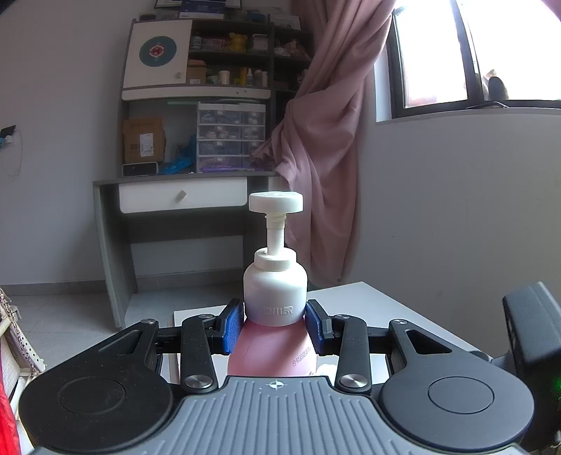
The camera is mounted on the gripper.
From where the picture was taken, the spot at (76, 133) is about 1.4 m away.
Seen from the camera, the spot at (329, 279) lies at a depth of 1.5 m.
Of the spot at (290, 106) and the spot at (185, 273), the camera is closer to the spot at (290, 106).
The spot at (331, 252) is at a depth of 1.4 m.
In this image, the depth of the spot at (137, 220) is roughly 1.7 m.
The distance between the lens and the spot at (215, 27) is 1.3 m.
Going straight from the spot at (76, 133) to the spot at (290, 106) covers 1.5 m.
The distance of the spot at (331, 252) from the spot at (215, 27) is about 1.6 m.
